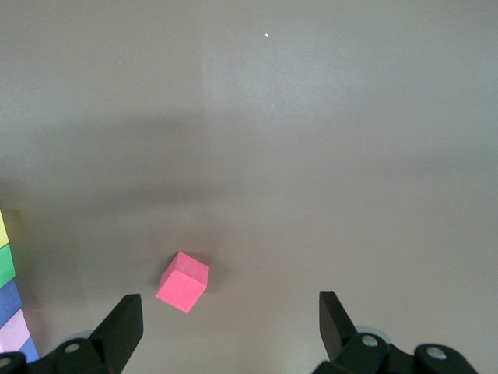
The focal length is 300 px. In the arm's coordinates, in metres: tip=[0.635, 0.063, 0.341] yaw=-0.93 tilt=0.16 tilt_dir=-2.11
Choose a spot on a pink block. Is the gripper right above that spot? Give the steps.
Pink block: pixel (184, 280)
Where the gripper would land: (229, 171)
Error right in the image: about -0.076 m
Error up in the image: about -0.163 m
Image right, in the arm's axes = (cos(yaw), sin(yaw)) = (cos(-0.93), sin(-0.93)) = (0.598, -0.802)
Image up, in the arm's axes = (-sin(yaw), cos(yaw)) = (0.802, 0.598)
Move = error right * image right + error up * image up = -0.076 * (0.598, -0.802) + (-0.163) * (0.802, 0.598) = (-0.176, -0.037) m
Goal = tip + move = (0.635, 0.063) + (-0.176, -0.037) = (0.459, 0.026) m
Length of the move = sqrt((-0.176)^2 + (-0.037)^2) = 0.180 m
Lined up (within 0.02 m)? 0.180 >= 0.02, so no
